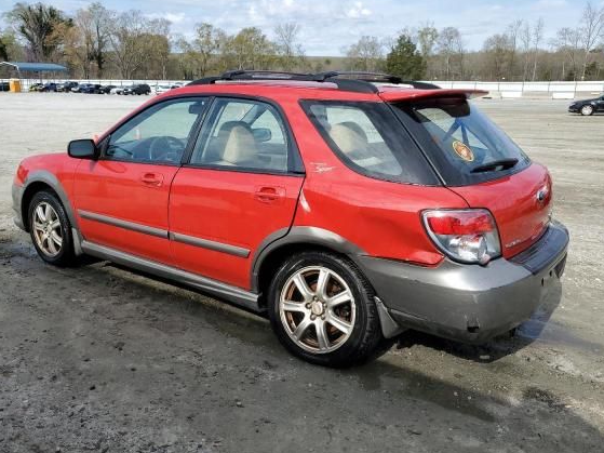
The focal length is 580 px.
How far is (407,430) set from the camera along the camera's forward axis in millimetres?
2858

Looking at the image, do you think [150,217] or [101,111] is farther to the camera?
[101,111]

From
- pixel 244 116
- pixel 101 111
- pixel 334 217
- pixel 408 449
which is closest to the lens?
pixel 408 449

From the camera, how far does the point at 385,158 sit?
320 cm

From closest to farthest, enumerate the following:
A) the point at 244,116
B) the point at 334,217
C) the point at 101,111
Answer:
the point at 334,217, the point at 244,116, the point at 101,111

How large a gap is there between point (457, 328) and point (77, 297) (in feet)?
9.62

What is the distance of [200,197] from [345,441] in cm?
180

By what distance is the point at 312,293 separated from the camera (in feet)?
11.2

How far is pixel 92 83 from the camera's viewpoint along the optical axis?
252ft

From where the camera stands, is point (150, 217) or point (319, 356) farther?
point (150, 217)

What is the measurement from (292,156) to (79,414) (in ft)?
5.98

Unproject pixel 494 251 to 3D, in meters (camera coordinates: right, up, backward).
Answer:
(1.00, -0.13, -3.03)

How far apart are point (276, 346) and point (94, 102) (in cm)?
4382

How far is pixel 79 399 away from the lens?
3.06 m

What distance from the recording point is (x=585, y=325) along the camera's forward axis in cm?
411

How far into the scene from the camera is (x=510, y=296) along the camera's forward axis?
117 inches

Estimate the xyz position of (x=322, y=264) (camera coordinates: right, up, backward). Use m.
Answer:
(0.12, -0.22, -3.32)

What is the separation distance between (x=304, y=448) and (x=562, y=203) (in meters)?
6.50

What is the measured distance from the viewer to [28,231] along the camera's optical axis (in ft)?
17.4

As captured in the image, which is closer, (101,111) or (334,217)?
(334,217)

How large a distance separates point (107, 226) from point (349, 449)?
2.69m

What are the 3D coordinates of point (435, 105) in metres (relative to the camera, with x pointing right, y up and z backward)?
(0.80, 0.72, -3.45)

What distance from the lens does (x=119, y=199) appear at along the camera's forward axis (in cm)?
431
